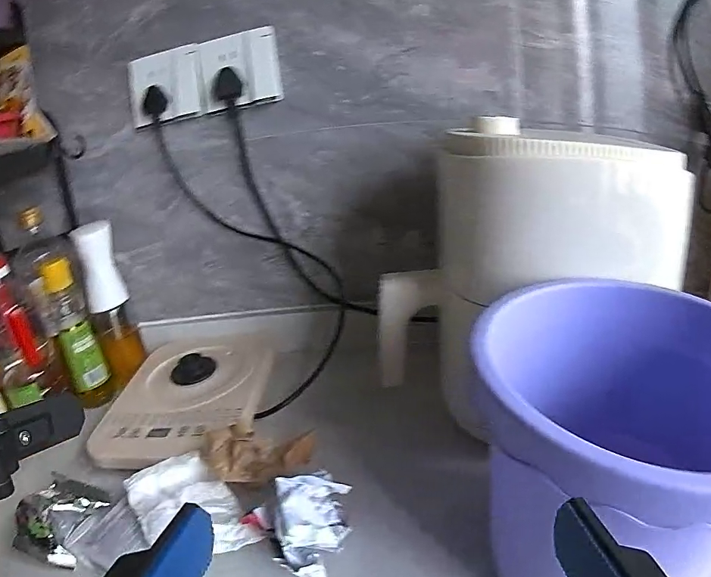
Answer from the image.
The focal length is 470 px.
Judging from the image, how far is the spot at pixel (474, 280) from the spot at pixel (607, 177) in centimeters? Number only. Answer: 12.1
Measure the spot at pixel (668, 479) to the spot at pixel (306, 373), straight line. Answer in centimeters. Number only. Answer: 43.7
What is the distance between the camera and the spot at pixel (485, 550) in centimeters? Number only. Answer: 27.6
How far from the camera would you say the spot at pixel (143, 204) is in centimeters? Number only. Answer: 53.3
